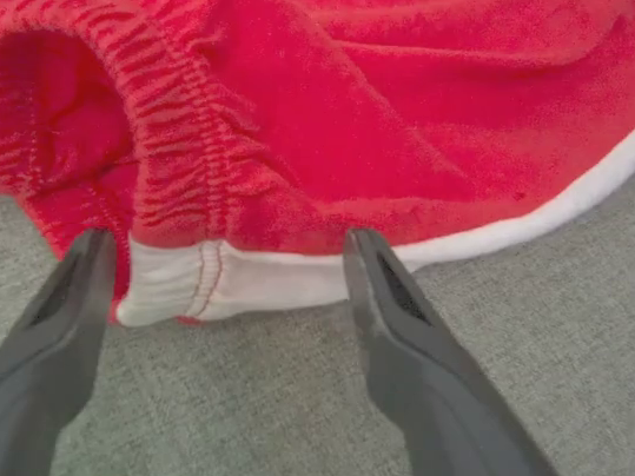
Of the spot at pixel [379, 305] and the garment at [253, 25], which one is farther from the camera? The garment at [253, 25] is the farther one.
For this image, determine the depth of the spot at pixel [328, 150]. It's about 15.3 centimetres away.
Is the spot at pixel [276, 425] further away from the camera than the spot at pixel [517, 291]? no
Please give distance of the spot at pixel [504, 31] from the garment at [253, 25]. ~9.1 centimetres
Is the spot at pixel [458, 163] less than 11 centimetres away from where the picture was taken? no
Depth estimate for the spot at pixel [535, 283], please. 17.1 centimetres or so.
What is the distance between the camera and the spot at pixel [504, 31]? 18.9 centimetres.
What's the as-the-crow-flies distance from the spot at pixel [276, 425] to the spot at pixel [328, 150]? Just about 7.0 centimetres.
